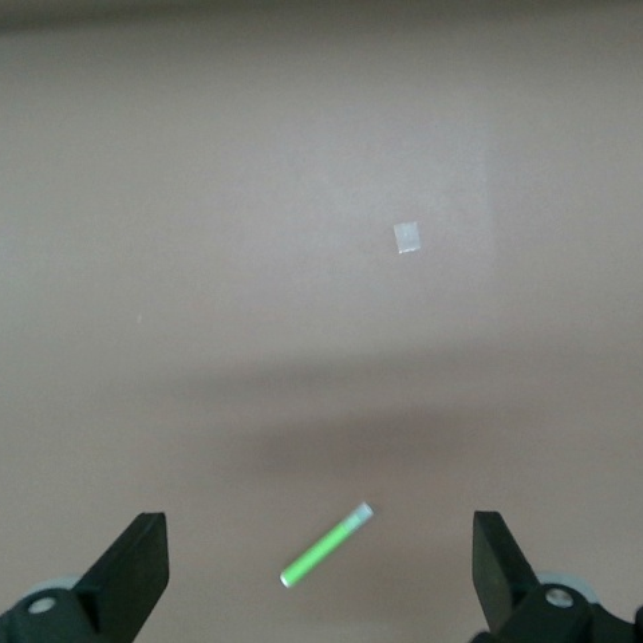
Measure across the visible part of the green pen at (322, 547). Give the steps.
Actual size: about 13.6 cm
Endpoints: (282, 583), (370, 506)
Size in the image = sqrt((370 - 282)^2 + (583 - 506)^2) = 117 px
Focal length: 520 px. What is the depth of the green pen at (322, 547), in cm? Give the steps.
Depth = focal length * actual size / size in the image = 520 * 13.6 / 117 = 60.4 cm
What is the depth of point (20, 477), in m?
0.592
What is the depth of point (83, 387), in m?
0.578
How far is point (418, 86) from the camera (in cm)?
53.3
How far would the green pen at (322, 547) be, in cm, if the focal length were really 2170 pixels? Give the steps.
Depth = focal length * actual size / size in the image = 2170 * 13.6 / 117 = 252.2 cm
